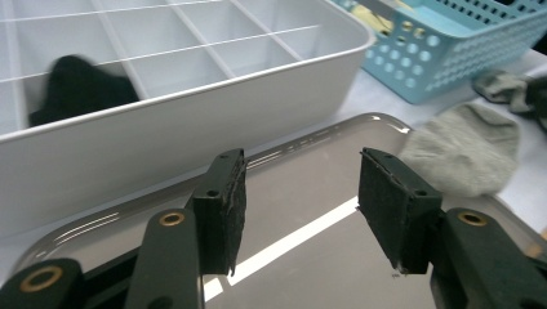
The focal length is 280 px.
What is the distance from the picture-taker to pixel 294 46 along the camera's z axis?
0.275 meters

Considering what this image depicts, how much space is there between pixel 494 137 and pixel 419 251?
260 mm

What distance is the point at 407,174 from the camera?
80 mm

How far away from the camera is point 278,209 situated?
0.197 meters

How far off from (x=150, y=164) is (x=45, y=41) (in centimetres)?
15.7

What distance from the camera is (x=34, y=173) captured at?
0.135 meters

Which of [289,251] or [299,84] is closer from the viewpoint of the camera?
[289,251]

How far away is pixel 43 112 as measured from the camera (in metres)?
0.152

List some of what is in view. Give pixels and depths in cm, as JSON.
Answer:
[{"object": "bare tray", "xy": [310, 193], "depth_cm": 21.0}]

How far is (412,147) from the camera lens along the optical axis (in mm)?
250

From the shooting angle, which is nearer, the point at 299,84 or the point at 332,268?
the point at 332,268

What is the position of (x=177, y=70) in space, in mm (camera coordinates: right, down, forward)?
(-77, -68, 223)

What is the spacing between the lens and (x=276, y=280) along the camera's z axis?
0.544 ft

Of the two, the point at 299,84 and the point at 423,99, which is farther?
the point at 423,99

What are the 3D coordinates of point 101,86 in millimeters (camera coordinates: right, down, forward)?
(-97, -38, 156)

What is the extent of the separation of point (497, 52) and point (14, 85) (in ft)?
1.509

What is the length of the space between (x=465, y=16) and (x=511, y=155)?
0.325 m

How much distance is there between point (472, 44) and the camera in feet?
0.878
